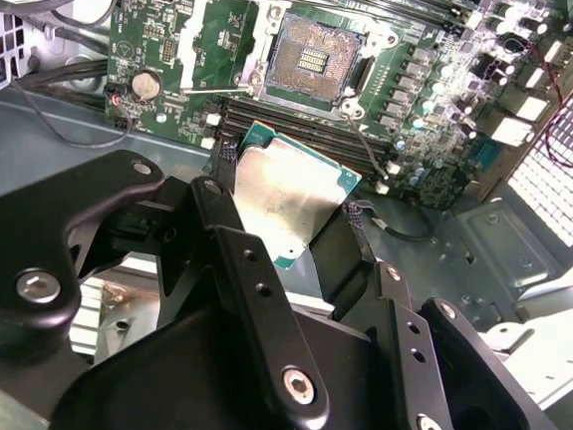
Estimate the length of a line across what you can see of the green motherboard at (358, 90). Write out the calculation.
Real size ≈ 31.5 cm
Edges: (107, 90), (548, 90)
Size in pixels = 548 - 107 = 441 px
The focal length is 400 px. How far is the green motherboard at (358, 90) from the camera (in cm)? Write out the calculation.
Depth = focal length · real size / size in pixels = 400 · 31.5 / 441 = 28.6 cm
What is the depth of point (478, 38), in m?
0.271
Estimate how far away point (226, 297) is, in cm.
8.0
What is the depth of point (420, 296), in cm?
25.7
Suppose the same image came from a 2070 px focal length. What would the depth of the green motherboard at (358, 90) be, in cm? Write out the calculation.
Depth = focal length · real size / size in pixels = 2070 · 31.5 / 441 = 147.9 cm
